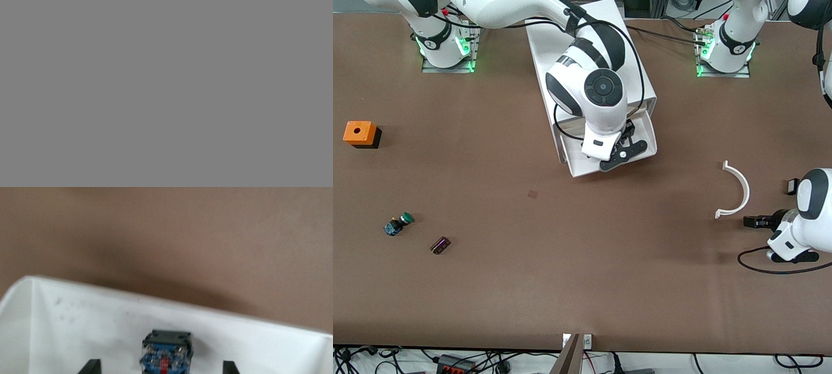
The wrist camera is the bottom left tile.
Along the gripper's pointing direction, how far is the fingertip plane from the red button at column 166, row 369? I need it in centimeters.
Around 0.8 cm to go.
